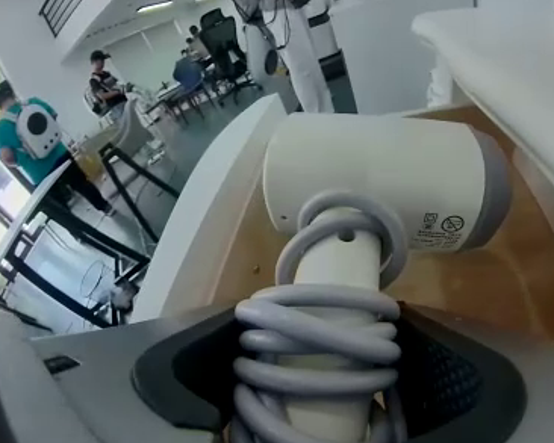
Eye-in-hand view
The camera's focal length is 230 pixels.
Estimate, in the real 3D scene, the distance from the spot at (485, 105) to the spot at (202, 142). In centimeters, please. Roughly 259.6 centimeters
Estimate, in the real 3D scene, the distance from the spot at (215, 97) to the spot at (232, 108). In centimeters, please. Roughly 63.6 centimeters
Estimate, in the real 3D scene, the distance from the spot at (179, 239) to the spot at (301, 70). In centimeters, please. Roughly 139.3 centimeters
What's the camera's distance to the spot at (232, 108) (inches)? Roughly 106.6 inches
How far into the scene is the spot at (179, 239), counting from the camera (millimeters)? Roughly 148 millimeters
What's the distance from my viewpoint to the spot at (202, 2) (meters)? Roughly 3.203 meters
